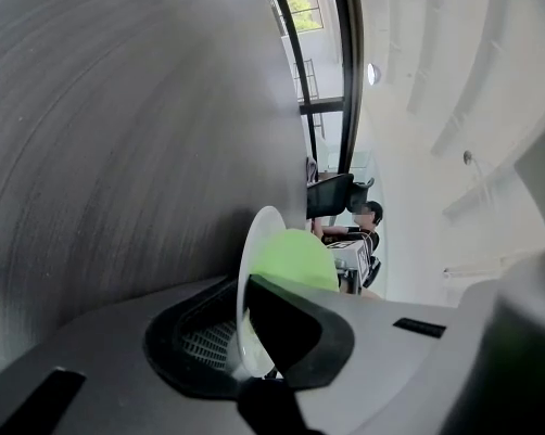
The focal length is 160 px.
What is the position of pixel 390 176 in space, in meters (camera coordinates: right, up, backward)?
(2.637, 0.836, -3.259)

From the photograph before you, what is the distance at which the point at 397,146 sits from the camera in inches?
123.93

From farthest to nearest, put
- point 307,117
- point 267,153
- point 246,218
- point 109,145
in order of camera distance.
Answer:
point 307,117
point 267,153
point 246,218
point 109,145

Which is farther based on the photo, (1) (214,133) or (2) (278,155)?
(2) (278,155)

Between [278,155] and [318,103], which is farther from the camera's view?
[318,103]

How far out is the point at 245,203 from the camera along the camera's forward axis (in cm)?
13.8

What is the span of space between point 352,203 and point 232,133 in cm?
107.4

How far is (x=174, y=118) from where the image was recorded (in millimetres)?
57

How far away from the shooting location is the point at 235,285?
0.100 m

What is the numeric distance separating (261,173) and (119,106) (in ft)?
0.483

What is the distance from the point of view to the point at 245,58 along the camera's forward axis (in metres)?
0.124

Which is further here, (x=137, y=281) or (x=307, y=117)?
(x=307, y=117)

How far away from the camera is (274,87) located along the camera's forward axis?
0.231 meters

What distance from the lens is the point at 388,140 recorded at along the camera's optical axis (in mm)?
3242

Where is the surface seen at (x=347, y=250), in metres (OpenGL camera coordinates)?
(0.120, -0.053, -0.256)

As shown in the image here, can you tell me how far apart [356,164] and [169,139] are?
4.196 meters

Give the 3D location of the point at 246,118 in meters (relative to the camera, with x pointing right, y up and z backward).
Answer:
(-0.022, 0.092, -0.134)

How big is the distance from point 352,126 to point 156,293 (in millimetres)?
869

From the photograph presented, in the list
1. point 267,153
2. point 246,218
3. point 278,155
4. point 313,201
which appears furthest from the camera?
point 313,201

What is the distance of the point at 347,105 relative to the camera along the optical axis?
0.559m

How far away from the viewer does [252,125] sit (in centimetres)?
14.7

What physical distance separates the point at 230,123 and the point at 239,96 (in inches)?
1.44

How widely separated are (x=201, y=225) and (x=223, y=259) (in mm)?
35
